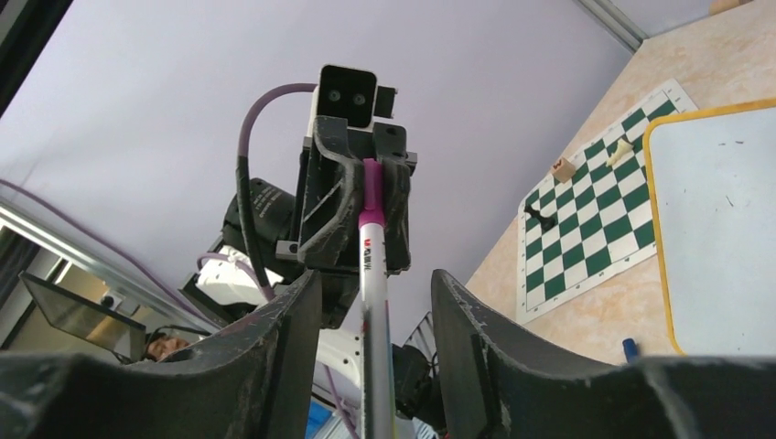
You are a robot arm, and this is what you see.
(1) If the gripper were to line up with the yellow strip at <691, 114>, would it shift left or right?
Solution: Right, judging by the image.
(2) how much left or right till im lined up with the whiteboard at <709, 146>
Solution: Roughly 22.6cm to the right.
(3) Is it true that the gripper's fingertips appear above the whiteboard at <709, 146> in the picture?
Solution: No.
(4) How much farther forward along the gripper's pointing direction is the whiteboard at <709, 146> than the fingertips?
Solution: 13.2cm more.
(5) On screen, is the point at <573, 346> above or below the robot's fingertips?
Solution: The point at <573, 346> appears below the robot's fingertips in the camera image.
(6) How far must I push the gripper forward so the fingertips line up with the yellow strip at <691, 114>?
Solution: 15.6cm in the pointing direction.
